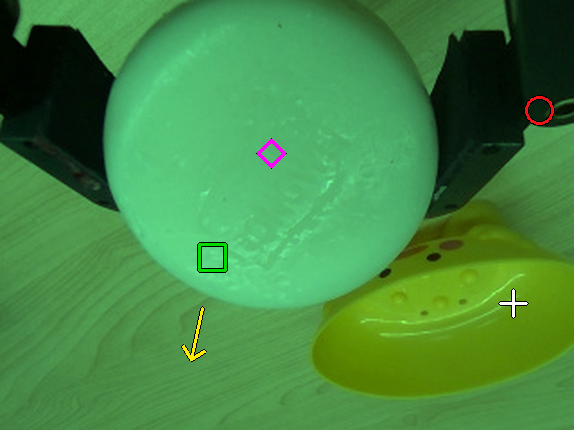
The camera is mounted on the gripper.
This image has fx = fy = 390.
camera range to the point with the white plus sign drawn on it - 17.6 cm
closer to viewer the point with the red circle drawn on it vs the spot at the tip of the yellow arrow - the point with the red circle drawn on it
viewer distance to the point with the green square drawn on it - 7.7 cm
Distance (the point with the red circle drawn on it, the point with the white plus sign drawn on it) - 14.7 cm
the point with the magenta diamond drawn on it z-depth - 6.8 cm
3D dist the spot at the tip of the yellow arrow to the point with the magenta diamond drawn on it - 26.0 cm
